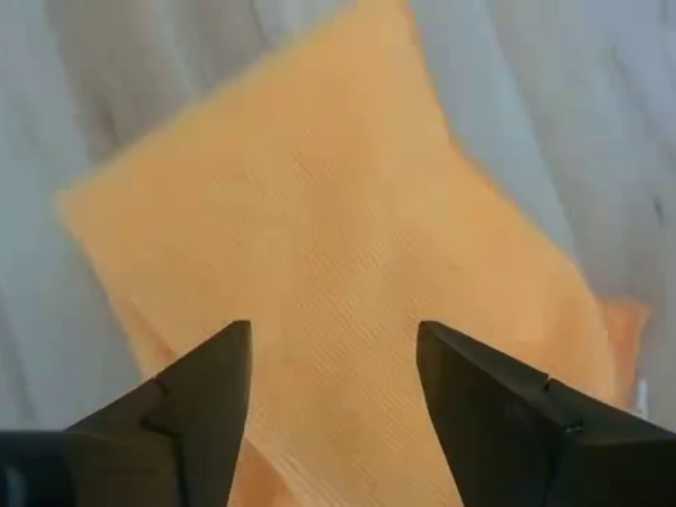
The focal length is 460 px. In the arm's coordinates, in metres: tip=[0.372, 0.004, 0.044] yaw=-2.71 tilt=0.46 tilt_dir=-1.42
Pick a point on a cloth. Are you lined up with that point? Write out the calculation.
Cloth: pixel (318, 200)
Where the gripper would land: (300, 322)
Offset right in the image ≈ 0.008 m
Offset up in the image ≈ 0.045 m
Image right, in the arm's axes = (cos(yaw), sin(yaw)) = (cos(-2.71), sin(-2.71)) = (-0.908, -0.418)
Image up, in the arm's axes = (-sin(yaw), cos(yaw)) = (0.418, -0.908)
Move = offset right * image right + offset up * image up = 0.008 * (-0.908, -0.418) + 0.045 * (0.418, -0.908) = (0.012, -0.044) m
Goal = tip + move = (0.372, 0.004) + (0.012, -0.044) = (0.384, -0.040) m
Distance to move = sqrt(0.012^2 + (-0.044)^2) = 0.046 m
Lined up (within 0.02 m)? 0.046 >= 0.02, so no
